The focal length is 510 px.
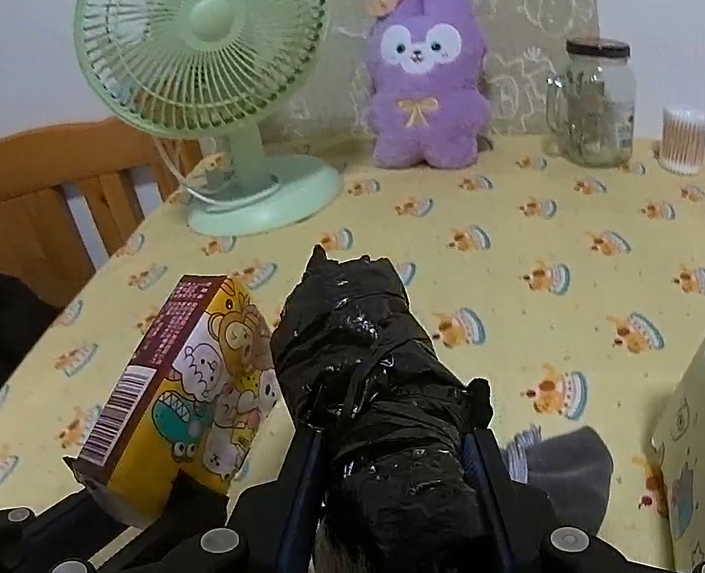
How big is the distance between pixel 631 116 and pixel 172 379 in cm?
53.6

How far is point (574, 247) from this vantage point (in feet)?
1.244

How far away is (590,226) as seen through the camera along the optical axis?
0.403 meters

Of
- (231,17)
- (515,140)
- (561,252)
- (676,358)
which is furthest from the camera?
(515,140)

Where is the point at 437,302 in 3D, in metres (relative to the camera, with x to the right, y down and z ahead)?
(0.059, 0.011, 0.348)

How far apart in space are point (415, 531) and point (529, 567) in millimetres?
21

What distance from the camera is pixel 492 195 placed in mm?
474

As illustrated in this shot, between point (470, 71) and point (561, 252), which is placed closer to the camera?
point (561, 252)

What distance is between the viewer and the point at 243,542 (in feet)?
0.248

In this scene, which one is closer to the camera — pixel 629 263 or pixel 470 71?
pixel 629 263

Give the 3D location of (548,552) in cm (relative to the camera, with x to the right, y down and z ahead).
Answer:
(3.1, 4.3, 6.9)

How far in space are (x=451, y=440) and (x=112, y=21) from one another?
39.2 centimetres

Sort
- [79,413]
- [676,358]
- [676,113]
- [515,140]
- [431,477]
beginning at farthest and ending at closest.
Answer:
1. [515,140]
2. [676,113]
3. [79,413]
4. [676,358]
5. [431,477]

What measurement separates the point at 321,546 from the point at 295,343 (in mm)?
54

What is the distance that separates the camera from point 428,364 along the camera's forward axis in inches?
4.70

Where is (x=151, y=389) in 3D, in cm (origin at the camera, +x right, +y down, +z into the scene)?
(-5.2, 2.6, 12.1)

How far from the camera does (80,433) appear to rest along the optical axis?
0.958 ft

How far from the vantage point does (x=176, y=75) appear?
359 mm

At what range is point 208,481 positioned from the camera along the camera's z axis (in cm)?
13.3

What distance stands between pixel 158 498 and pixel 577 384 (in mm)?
231

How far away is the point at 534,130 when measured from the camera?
61.0cm

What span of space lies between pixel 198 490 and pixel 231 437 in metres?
0.022

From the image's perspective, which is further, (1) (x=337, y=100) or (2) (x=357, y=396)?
(1) (x=337, y=100)
